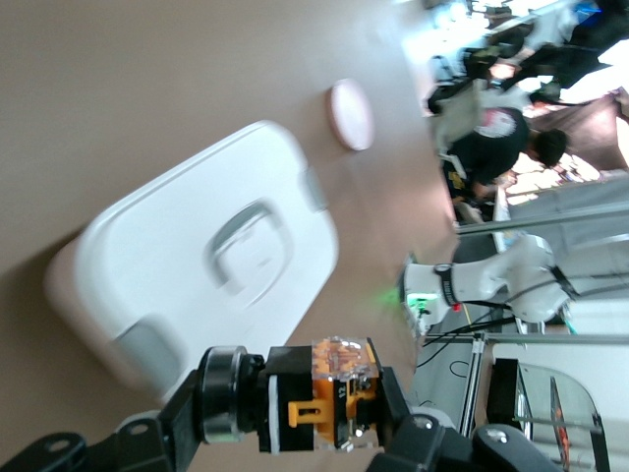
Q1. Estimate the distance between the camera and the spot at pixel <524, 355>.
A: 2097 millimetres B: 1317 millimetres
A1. A: 2097 millimetres

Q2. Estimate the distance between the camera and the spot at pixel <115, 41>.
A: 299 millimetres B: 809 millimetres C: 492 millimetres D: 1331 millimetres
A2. C: 492 millimetres

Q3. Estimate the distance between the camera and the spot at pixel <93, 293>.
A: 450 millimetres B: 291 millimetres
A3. B: 291 millimetres

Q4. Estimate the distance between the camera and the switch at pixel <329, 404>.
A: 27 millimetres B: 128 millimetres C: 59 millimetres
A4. B: 128 millimetres

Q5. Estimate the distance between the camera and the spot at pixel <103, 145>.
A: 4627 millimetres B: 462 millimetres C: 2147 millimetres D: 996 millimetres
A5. B: 462 millimetres

